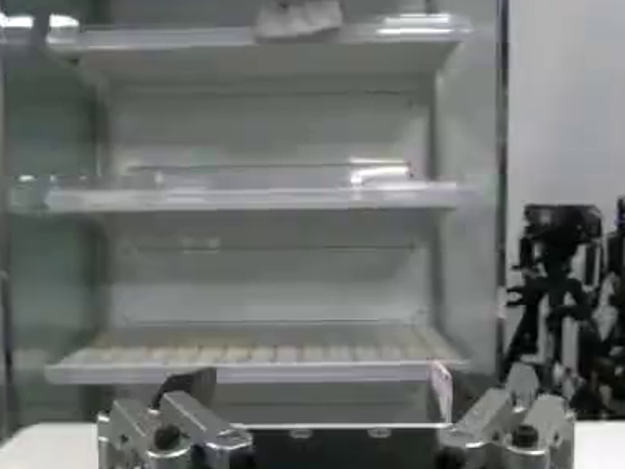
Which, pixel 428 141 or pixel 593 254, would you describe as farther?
pixel 428 141

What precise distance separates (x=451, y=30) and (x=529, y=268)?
2.030 ft

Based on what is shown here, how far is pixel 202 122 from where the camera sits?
1507 millimetres

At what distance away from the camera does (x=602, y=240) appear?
1.156 metres

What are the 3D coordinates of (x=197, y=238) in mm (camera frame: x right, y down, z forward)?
(-317, 12, 1484)

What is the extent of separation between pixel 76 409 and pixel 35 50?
83.8 cm

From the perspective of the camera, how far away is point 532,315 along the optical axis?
136.1cm

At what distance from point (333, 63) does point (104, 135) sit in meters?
0.662

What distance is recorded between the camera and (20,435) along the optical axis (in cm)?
63.9

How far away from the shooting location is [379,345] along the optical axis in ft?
4.159

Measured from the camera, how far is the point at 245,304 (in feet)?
4.892

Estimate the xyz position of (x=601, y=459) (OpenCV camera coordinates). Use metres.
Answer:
(0.306, 0.240, 0.575)

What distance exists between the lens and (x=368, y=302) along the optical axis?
4.925ft

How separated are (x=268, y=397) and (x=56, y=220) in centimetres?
70.9

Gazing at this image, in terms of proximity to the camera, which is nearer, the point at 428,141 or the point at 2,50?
the point at 2,50

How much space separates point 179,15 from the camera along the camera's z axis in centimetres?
151.5

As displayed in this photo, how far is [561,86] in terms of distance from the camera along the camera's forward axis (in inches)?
67.38

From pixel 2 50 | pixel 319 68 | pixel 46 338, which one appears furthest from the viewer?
pixel 319 68

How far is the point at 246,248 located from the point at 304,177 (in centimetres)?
25.3

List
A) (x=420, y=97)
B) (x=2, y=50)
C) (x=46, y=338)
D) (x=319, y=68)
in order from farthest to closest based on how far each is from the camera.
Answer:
(x=420, y=97) > (x=319, y=68) > (x=46, y=338) > (x=2, y=50)

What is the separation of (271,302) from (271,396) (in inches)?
9.99

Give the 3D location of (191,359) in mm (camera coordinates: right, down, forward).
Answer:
(-263, 271, 1155)

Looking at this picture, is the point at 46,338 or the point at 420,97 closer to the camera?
the point at 46,338
